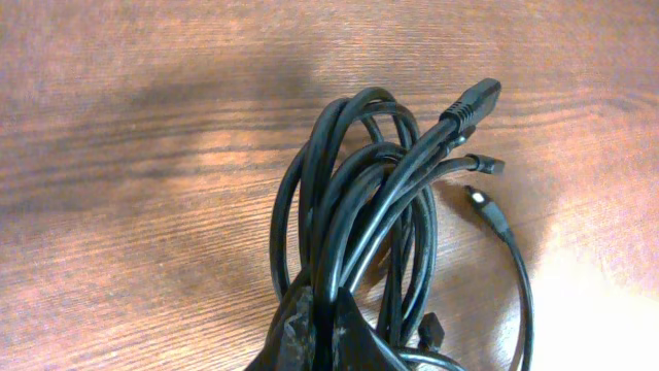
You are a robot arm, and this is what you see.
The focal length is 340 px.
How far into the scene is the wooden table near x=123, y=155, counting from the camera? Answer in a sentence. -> The estimated depth of the wooden table near x=123, y=155 from the camera is 156 mm.
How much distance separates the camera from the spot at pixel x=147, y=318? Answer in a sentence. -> Looking through the camera, the spot at pixel x=147, y=318 is about 151 mm away.
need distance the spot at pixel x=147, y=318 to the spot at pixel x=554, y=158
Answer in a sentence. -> Taking depth into account, the spot at pixel x=147, y=318 and the spot at pixel x=554, y=158 are 308 mm apart.
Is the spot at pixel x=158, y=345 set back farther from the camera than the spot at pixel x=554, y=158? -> no
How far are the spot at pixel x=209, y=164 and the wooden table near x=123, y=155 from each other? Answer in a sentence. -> The actual distance between the spot at pixel x=209, y=164 and the wooden table near x=123, y=155 is close to 39 mm.
